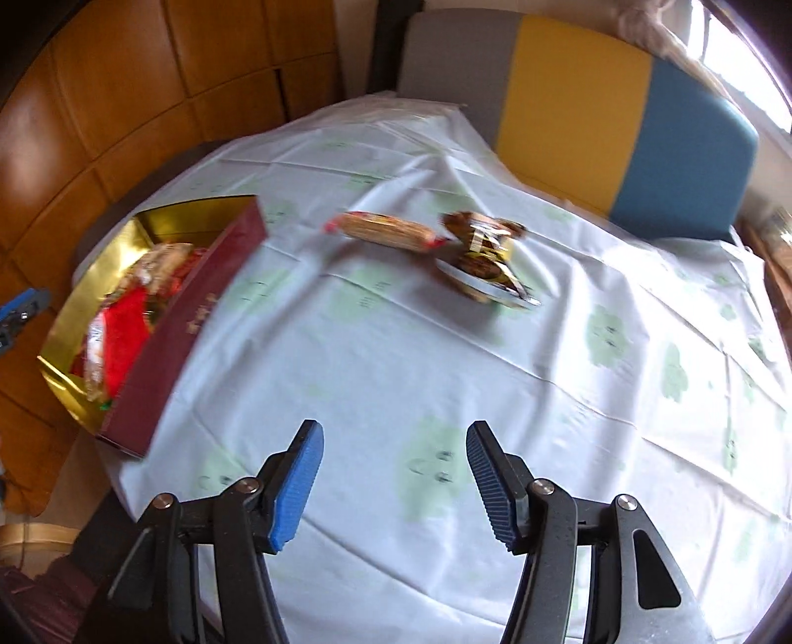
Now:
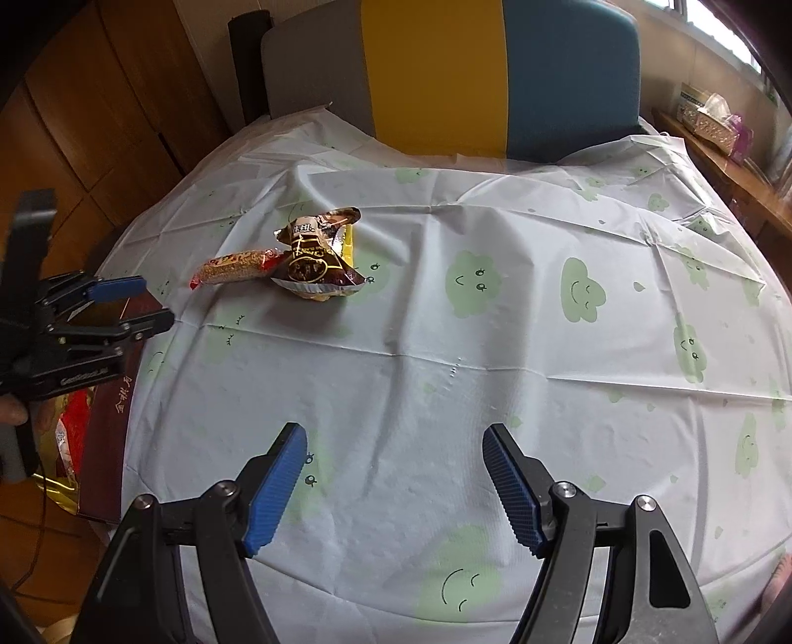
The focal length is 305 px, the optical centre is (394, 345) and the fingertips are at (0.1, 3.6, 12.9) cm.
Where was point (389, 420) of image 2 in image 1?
[528, 438]
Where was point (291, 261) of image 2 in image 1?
[468, 252]
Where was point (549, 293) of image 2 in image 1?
[655, 367]
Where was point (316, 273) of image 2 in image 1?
[491, 274]
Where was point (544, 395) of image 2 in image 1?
[638, 451]
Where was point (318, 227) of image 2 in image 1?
[491, 230]
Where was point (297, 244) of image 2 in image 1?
[479, 239]
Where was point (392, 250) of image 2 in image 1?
[544, 279]
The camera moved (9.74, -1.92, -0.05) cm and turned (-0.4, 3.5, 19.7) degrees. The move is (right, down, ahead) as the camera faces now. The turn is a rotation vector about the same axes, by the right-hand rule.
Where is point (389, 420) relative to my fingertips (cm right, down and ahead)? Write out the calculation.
Same point in image 1: (528, 438)
Lens distortion: too large to triangulate
Depth by eye ≈ 19.1 cm
Right of the camera = (x - centre x) · depth / focal length = (389 - 394) · 19.1 / 305 = -0.3 cm
Down from the camera = (y - centre y) · depth / focal length = (420 - 345) · 19.1 / 305 = 4.7 cm
Offset = (right, down, depth) - fingertips = (-0.3, 4.7, 19.1) - (0.1, 3.6, 12.9) = (-0.4, 1.1, 6.2) cm
Between the fingers? no
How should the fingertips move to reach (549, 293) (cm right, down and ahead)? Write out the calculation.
Same point in image 1: (655, 367)
Lens distortion: too large to triangulate
Depth by eye ≈ 21.8 cm
Right of the camera ≈ 12.4 cm
Down from the camera ≈ -4.2 cm
Offset = (right, down, depth) - fingertips = (12.4, -4.2, 21.8) - (0.1, 3.6, 12.9) = (12.3, -7.8, 8.9) cm
Between the fingers? no
